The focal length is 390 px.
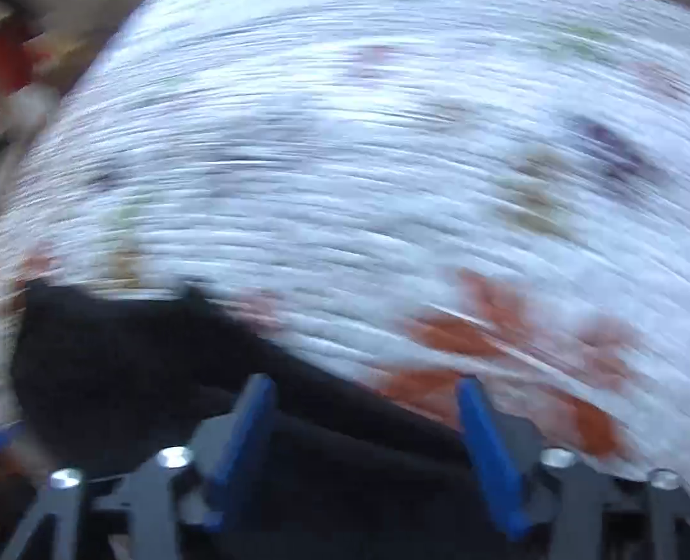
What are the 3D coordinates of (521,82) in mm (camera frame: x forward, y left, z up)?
(320, -170, 194)

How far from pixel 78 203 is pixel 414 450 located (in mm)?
576

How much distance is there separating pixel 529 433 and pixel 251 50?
2.109 ft

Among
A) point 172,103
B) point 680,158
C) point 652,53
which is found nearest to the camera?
point 680,158

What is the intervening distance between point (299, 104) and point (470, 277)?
0.285m

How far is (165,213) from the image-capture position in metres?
0.408

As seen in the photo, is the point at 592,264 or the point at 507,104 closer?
the point at 592,264

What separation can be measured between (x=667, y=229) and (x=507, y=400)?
17.6 centimetres

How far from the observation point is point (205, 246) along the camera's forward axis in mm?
359

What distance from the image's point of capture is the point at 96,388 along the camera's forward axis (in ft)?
1.014

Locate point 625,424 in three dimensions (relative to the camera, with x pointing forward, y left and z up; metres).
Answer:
(0.180, -0.168, -0.087)

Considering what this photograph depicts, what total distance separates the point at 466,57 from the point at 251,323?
34.8 centimetres

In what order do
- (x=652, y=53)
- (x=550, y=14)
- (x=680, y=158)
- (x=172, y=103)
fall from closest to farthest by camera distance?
1. (x=680, y=158)
2. (x=652, y=53)
3. (x=550, y=14)
4. (x=172, y=103)

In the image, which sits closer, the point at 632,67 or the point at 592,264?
the point at 592,264

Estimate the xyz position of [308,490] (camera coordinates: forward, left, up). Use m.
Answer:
(0.214, 0.023, -0.128)

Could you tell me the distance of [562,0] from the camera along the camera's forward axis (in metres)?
0.360

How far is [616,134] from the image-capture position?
25.8cm

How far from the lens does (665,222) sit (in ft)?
0.707

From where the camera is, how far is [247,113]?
43.5 centimetres

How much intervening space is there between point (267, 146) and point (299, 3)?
41.7 centimetres

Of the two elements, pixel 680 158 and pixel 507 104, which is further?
pixel 507 104

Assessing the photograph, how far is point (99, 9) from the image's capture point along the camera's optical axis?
6.002 feet

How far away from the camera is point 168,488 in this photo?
0.215ft
